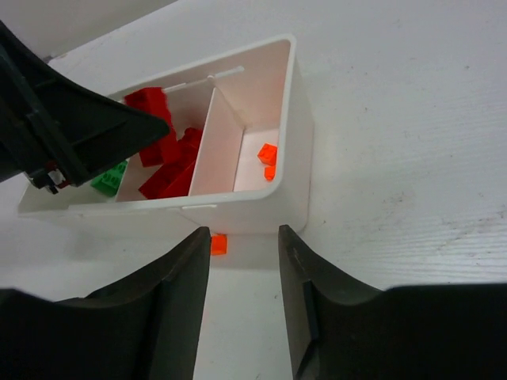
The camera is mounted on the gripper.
[request] Assuming the camera doesn't move, which way should the green lego at pixel (108,182) be pushed sideways so it sits in the horizontal centre of the image?
a: right
b: left
[reply] a: right
[request] Horizontally in the image, is the green lego at pixel (108,182) on the left or the right of the small orange plastic brick at pixel (266,154)?
a: left
b: right
[reply] a: left
